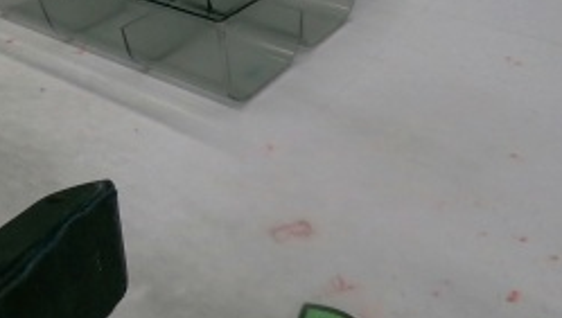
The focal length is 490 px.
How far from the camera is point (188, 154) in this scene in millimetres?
208

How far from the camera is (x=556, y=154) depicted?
0.201 meters

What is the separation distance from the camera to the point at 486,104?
0.752ft

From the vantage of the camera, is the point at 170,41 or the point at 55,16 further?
the point at 55,16

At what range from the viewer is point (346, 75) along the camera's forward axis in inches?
9.86

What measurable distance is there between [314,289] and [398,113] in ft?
0.338

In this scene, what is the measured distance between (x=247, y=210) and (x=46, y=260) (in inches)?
4.64

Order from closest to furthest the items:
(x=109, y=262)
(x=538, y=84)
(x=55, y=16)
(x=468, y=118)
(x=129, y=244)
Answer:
(x=109, y=262) → (x=129, y=244) → (x=468, y=118) → (x=538, y=84) → (x=55, y=16)

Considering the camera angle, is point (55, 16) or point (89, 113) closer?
point (89, 113)

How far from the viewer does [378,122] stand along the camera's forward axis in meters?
0.220

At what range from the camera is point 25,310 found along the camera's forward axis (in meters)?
0.062

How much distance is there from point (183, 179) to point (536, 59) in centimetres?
19.8

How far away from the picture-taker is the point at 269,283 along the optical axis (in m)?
0.158

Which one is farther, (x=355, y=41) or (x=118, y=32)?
(x=355, y=41)

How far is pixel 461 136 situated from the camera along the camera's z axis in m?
0.211

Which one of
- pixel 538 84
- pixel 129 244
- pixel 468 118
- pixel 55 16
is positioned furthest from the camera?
pixel 55 16

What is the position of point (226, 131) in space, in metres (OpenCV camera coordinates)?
(-0.023, -0.012, 0.218)

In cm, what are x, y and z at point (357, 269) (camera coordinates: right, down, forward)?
(2.6, 3.7, 16.1)

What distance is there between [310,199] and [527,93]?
5.12 inches

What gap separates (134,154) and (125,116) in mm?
28

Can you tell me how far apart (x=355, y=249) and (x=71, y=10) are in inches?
7.43

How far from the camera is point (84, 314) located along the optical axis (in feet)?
0.245

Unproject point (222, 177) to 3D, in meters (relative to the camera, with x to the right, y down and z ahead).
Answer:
(-0.023, 0.007, 0.196)
